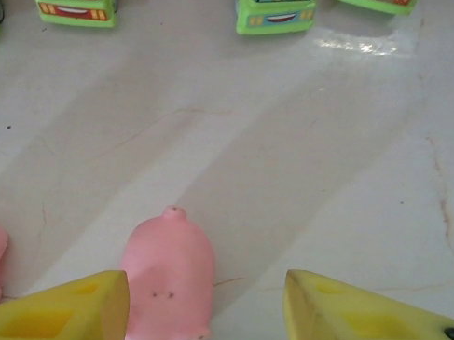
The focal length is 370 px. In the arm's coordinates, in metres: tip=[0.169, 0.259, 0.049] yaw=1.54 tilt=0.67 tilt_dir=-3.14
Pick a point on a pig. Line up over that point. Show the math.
Pig: at (167, 290)
Where the gripper would land: (208, 283)
Offset right in the picture ≈ -0.012 m
Offset up in the picture ≈ -0.001 m
Picture right, in the arm's axes = (cos(yaw), sin(yaw)) = (cos(1.54), sin(1.54)) = (0.031, 1.000)
Picture up, in the arm's axes = (-sin(yaw), cos(yaw)) = (-1.000, 0.031)
Move = offset right × picture right + offset up × picture up = -0.012 × (0.031, 1.000) + (-0.001) × (-1.000, 0.031) = (0.001, -0.012) m
Goal = tip + move = (0.169, 0.259) + (0.001, -0.012) = (0.170, 0.247) m
Length of the move = √(0.001² + (-0.012)²) = 0.012 m
Lined up to begin with (within 0.02 m)? 0.012 < 0.02, so yes
